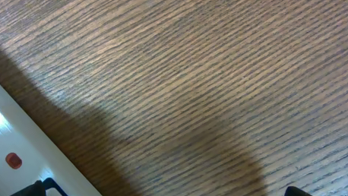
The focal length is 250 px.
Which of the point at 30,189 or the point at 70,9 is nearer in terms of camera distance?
the point at 30,189

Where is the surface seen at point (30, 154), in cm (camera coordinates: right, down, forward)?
(-6.2, 2.4, 10.3)

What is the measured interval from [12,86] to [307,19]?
0.146 metres

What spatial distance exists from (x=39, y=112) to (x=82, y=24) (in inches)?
1.96

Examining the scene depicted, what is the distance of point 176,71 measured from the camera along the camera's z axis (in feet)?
0.381

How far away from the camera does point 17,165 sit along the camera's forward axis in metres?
0.102

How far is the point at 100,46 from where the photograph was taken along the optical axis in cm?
12.1

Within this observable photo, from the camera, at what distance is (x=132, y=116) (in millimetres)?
117

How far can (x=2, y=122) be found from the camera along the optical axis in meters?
0.105

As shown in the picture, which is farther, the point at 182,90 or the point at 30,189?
the point at 182,90

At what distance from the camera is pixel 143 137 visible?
0.379ft

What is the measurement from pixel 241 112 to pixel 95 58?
7.4 cm

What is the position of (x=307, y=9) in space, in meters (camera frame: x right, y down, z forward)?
(0.059, -0.039, 0.112)

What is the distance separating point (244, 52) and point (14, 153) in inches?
4.37

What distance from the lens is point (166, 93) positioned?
0.381 ft

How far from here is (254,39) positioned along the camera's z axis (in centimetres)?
11.3

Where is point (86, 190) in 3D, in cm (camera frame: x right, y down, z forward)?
(-3.9, 4.2, 10.7)

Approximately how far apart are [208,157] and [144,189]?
1.32 inches

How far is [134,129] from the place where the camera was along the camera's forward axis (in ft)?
0.381

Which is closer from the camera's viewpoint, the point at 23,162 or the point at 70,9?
the point at 23,162

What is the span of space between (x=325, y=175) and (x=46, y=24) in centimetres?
14.9
